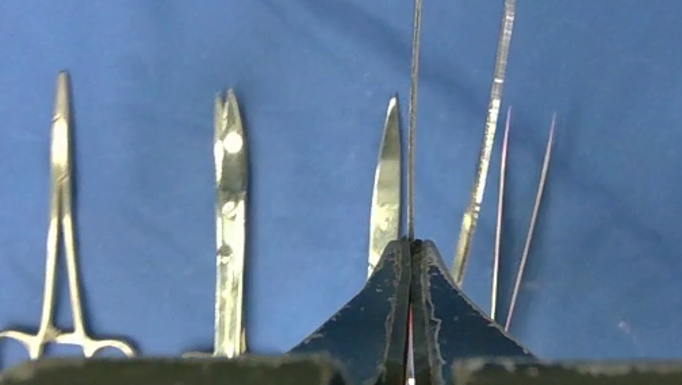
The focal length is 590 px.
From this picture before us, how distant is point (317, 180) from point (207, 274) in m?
0.062

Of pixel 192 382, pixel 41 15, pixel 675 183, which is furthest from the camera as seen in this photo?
pixel 41 15

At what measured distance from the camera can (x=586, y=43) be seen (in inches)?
7.64

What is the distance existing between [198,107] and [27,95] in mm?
77

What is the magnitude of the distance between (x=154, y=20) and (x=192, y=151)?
0.053 m

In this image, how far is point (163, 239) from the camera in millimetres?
251

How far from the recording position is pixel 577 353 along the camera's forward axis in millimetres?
208

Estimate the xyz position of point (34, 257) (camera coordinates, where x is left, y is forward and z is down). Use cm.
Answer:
(13.0, 26.9, 2.8)

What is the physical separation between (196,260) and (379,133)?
9.2 cm

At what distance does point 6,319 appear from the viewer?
10.88 inches

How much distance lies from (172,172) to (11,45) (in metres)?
0.087

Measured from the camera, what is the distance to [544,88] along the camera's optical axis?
0.655ft

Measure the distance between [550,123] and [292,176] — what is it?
0.325ft

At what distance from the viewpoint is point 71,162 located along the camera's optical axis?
258 mm

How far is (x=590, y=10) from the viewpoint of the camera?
192 mm

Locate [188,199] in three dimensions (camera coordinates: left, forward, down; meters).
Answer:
(0.060, 0.245, 0.003)

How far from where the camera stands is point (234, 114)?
0.765 feet

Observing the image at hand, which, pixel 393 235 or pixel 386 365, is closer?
pixel 386 365

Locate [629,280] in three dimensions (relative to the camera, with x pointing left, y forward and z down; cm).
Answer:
(-10.4, 19.9, 3.2)

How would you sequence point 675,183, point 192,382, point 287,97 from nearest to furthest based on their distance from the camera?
point 192,382
point 675,183
point 287,97

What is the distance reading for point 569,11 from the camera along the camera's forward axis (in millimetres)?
194

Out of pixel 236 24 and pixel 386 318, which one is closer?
pixel 386 318

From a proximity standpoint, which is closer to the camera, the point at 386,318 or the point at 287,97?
the point at 386,318
